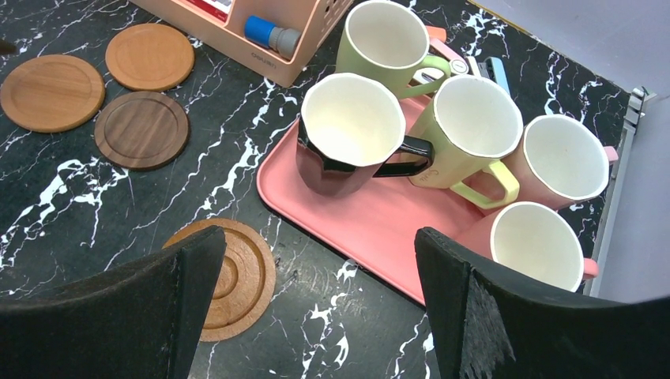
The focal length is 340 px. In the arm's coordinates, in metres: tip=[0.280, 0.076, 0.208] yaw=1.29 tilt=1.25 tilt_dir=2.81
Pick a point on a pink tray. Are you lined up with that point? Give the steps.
Pink tray: at (355, 229)
Where the gripper would land if lowered straight down: (293, 285)
Offset right in the picture ≈ 0.062 m
Offset up in the picture ≈ 0.057 m
Picture right, in the arm's axes = (cos(yaw), sin(yaw)) = (cos(1.29), sin(1.29)) = (0.277, 0.961)
Picture up, in the arm's axes = (-sin(yaw), cos(yaw)) = (-0.961, 0.277)
Move = offset right × picture right + offset up × picture up = 0.062 × (0.277, 0.961) + 0.057 × (-0.961, 0.277) = (-0.038, 0.075) m
New position = tip + move = (0.280, 0.076) + (-0.038, 0.075) = (0.242, 0.151) m
Length of the move = √((-0.038)² + 0.075²) = 0.084 m
Lined up (within 0.02 m)? 0.084 ≥ 0.02, so no
